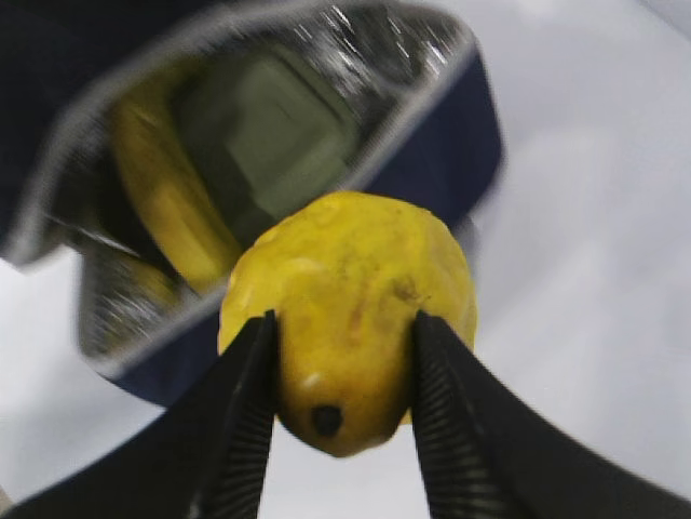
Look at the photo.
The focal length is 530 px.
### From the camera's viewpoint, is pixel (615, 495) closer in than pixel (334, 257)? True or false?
True

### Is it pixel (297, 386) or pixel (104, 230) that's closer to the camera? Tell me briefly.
Pixel (297, 386).

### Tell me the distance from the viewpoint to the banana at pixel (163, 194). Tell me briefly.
Depth: 0.300 m.

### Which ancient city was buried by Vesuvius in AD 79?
Pompeii

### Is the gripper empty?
No, it's holding a yellow object.

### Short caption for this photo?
Gripper holding something yellow near an open bag

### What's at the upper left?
It's an open navy bag with a shiny silver lining.

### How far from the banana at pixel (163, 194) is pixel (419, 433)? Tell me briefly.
Around 0.234 m, point to point.

